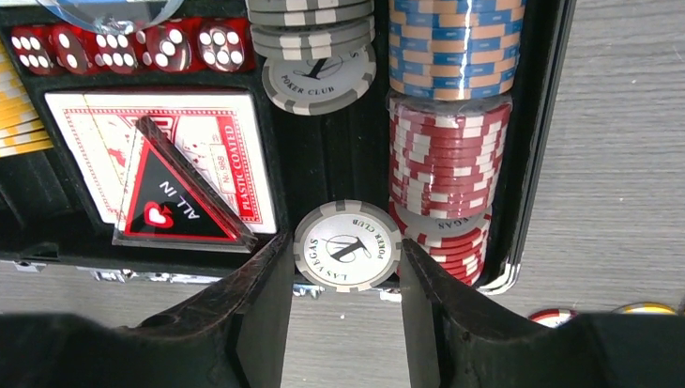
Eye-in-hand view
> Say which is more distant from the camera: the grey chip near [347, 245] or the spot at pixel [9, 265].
spot at pixel [9, 265]
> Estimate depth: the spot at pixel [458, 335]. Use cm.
5.9
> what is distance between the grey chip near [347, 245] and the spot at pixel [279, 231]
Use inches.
2.1
